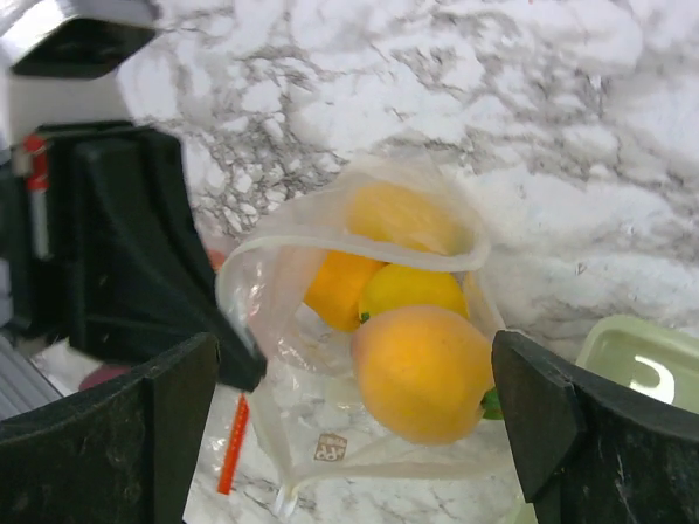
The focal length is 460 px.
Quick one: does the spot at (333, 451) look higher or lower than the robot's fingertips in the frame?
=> lower
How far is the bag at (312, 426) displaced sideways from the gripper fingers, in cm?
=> 5.1 left
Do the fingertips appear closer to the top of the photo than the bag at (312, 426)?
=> yes
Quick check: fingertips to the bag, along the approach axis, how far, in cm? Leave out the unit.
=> 9.1
